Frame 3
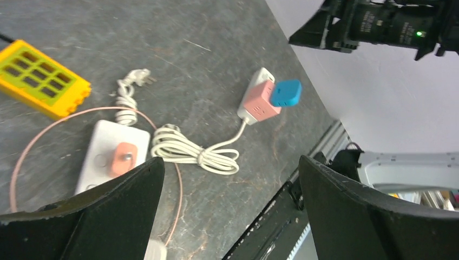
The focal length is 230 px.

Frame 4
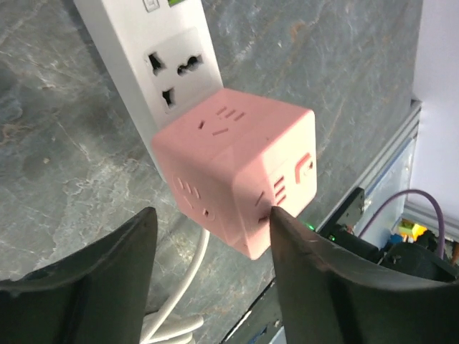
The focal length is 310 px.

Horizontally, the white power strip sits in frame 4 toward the left.
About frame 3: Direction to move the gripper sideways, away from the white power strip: right.
